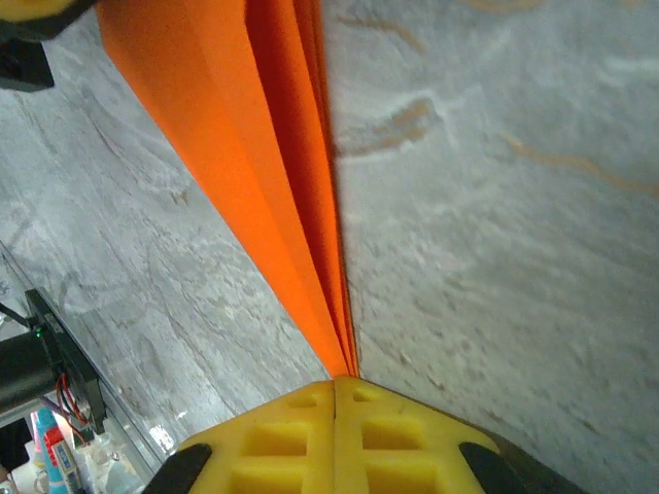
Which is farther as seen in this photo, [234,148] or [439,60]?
[234,148]

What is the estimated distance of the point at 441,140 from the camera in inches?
2.38

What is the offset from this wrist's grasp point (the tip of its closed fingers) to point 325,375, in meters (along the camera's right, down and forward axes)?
(-0.002, -0.004, 0.005)

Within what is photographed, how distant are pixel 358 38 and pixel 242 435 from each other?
69 mm

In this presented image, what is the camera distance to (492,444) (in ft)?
0.205

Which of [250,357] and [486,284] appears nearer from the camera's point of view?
[486,284]

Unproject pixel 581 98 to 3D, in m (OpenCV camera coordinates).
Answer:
(0.029, -0.017, 0.047)

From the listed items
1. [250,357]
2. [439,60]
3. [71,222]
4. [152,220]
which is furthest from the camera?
[71,222]

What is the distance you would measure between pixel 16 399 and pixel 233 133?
0.398 meters

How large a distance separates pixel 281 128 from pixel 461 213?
0.042m

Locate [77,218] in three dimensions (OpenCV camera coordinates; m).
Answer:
(-0.144, -0.016, 0.227)

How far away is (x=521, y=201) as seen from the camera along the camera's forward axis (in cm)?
5.5

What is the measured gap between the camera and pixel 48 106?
204 mm

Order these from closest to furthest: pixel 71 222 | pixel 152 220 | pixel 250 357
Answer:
1. pixel 250 357
2. pixel 152 220
3. pixel 71 222

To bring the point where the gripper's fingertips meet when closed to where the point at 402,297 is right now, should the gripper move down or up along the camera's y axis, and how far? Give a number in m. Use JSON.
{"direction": "up", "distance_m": 0.026}

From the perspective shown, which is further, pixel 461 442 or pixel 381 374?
pixel 381 374

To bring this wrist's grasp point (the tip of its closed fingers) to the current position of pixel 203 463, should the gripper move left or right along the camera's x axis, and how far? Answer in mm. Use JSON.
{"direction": "left", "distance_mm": 20}

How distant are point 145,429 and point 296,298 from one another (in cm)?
21.7

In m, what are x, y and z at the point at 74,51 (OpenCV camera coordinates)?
(-0.102, -0.078, 0.158)

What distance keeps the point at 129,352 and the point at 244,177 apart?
0.178 m

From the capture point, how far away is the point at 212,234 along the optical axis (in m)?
0.119

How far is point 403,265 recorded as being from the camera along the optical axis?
0.236 feet

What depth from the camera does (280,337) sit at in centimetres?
10.8

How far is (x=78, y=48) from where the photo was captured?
0.154m

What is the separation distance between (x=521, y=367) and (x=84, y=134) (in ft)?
0.635

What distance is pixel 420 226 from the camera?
67 millimetres

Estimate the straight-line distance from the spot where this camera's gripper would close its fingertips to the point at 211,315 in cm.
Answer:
6.0
